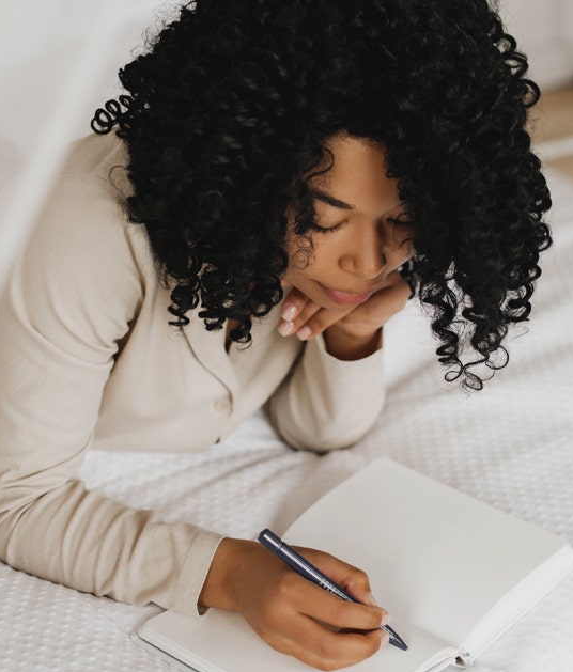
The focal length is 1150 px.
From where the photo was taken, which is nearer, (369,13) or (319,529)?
(369,13)

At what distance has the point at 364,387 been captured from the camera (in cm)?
127

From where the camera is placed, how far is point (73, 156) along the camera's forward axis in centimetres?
106

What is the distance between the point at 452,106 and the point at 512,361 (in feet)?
1.96

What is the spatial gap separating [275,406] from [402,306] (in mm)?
237

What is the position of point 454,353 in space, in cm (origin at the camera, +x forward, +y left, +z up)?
(109, -16, -2)

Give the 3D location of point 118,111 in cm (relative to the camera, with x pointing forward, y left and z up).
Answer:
(102, 15, 20)

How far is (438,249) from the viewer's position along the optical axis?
94 centimetres

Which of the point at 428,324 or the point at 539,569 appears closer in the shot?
the point at 539,569

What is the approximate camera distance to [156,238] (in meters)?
0.99

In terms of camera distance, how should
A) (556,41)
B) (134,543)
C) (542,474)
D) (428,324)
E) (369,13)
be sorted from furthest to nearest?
(556,41)
(428,324)
(542,474)
(134,543)
(369,13)

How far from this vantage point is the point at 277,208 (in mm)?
912

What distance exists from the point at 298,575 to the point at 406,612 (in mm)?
151

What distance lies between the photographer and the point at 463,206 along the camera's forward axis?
908 millimetres

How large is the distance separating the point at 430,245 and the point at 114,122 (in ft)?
1.00

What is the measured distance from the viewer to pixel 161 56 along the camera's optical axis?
3.10 ft

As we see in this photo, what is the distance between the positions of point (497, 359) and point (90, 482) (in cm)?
45

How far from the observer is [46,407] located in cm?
99

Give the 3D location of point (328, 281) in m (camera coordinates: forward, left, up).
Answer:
(0.97, -0.04, 0.05)

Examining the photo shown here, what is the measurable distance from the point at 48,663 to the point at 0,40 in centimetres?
49

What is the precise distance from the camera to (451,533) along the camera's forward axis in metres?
1.10

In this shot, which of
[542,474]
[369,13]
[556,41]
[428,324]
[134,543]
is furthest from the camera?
[556,41]
